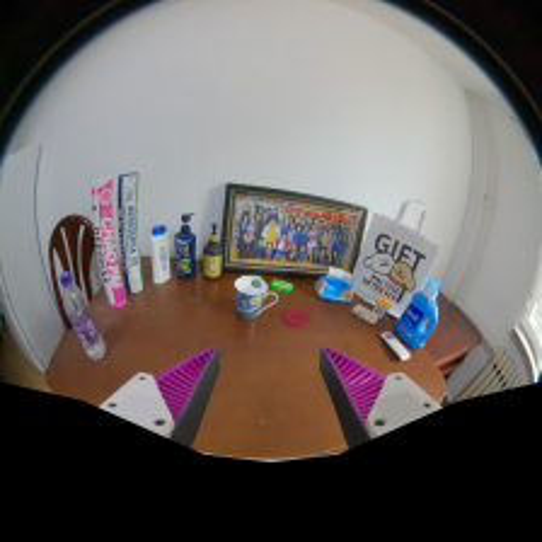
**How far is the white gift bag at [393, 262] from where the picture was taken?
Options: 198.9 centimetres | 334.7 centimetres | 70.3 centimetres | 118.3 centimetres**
70.3 centimetres

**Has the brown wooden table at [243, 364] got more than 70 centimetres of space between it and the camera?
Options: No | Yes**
No

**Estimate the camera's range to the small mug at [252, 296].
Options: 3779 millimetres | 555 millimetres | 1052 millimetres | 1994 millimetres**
555 millimetres

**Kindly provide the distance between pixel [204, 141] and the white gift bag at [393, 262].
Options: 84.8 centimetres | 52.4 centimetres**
84.8 centimetres

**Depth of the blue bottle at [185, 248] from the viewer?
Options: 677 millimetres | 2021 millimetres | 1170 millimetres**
677 millimetres

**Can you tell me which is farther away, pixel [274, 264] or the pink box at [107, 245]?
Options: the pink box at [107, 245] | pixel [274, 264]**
pixel [274, 264]

